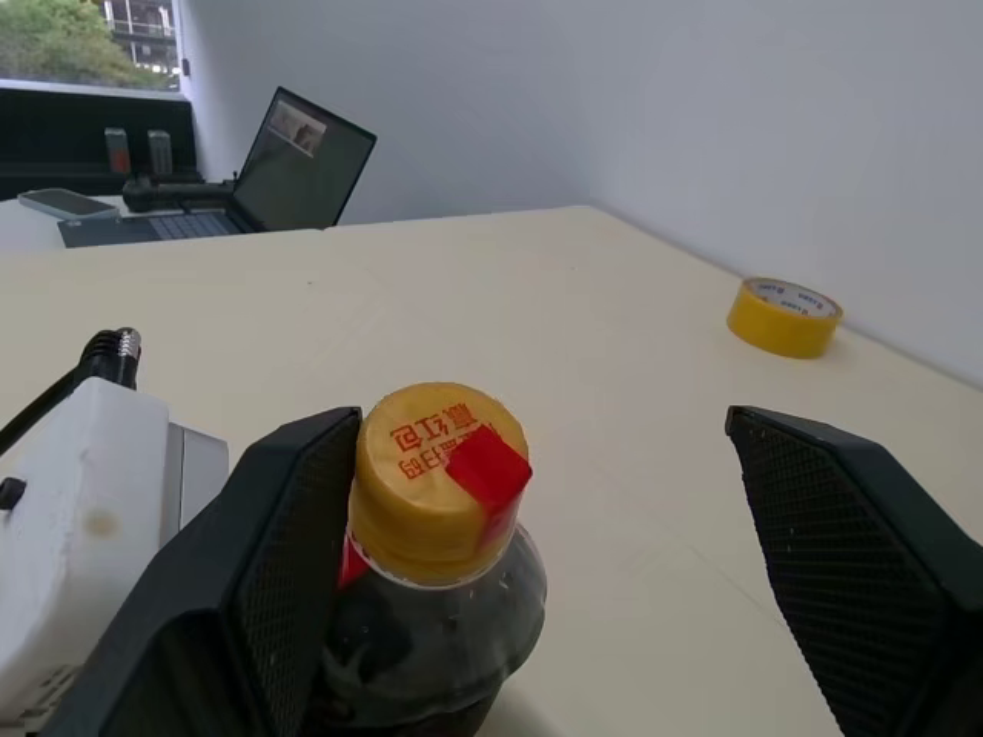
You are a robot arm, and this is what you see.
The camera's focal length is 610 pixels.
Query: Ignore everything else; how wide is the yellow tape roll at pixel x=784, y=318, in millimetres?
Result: About 82 millimetres
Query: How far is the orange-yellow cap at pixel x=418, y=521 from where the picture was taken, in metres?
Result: About 0.091 metres
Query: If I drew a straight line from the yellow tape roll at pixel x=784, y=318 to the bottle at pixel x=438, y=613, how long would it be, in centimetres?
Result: About 46.6 centimetres
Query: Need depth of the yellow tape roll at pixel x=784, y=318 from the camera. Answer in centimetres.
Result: About 49.5 centimetres
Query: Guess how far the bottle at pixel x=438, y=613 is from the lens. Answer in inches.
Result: About 4.5 inches
